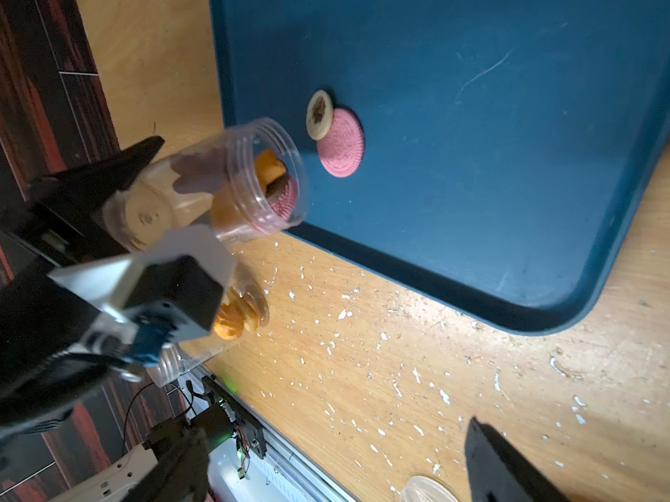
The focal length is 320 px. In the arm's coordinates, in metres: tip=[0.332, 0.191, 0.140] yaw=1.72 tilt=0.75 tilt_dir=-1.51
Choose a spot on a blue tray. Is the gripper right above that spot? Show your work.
Blue tray: at (512, 179)
Going straight down, the gripper lands at: (491, 287)
Offset right in the picture ≈ 0.001 m
Offset up in the picture ≈ 0.058 m
Picture right, in the arm's axes = (cos(yaw), sin(yaw)) = (cos(1.72), sin(1.72)) = (-0.149, 0.989)
Picture up, in the arm's axes = (-sin(yaw), cos(yaw)) = (-0.989, -0.149)
Move = offset right · picture right + offset up · picture up = 0.001 · (-0.149, 0.989) + 0.058 · (-0.989, -0.149) = (-0.058, -0.008) m
New position = tip + move = (0.332, 0.191) + (-0.058, -0.008) = (0.274, 0.183) m
Distance to move = √((-0.058)² + (-0.008)²) = 0.059 m
Lined up (within 0.02 m)? 0.059 ≥ 0.02, so no
